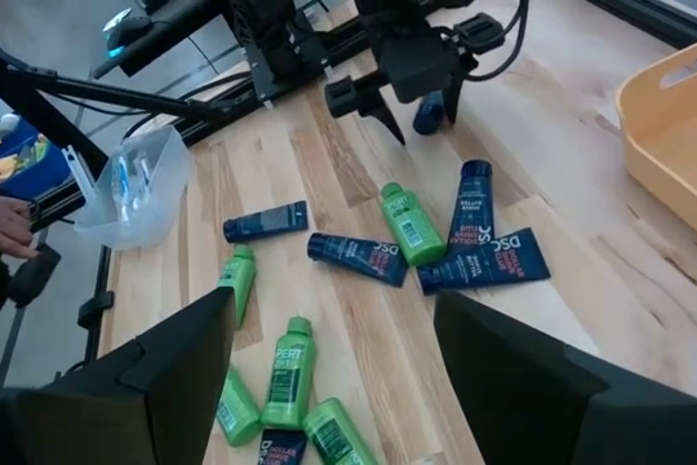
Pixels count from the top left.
### If a robot wrongly reported which side of the green bottle near column 291, row 379 the dark navy tube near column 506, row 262 is on, what did it report, left or right?
left

### If y counts upward from the bottom of the image, does max(y of the dark navy tube, y of the green bottle near column 291, row 379) equal the y of the dark navy tube?
yes

### Which side of the frame should the arm head for if it wants to avoid the yellow bin near column 664, row 109: right or left?
left

### If the arm picks up objects in order from the right of the image to the left, which does it grab first, the dark navy tube or the green bottle near column 291, row 379?
the dark navy tube

### Does the right half of the photo contain less or more of the yellow bin near column 664, row 109 than the left half?
more

